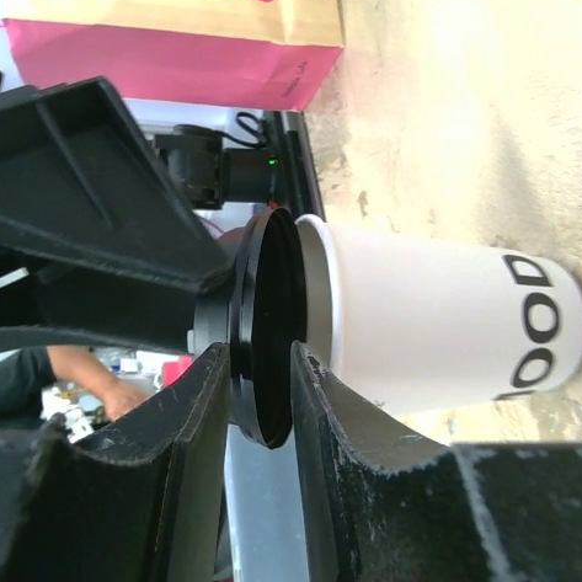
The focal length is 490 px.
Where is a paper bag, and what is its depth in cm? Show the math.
Location: (251, 49)
Edge pixels: (12, 50), (340, 50)
Size in pixels = 340 - 12 = 328 px
Physical size ≈ 26.2 cm
Distance from the camera = focal length × physical size / size in pixels = 490 × 26.2 / 328 = 39.1 cm
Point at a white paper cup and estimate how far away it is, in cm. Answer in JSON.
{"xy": [427, 324], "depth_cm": 16.7}
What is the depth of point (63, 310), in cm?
18.8
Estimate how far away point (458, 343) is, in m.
0.17
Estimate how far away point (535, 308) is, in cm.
18.3
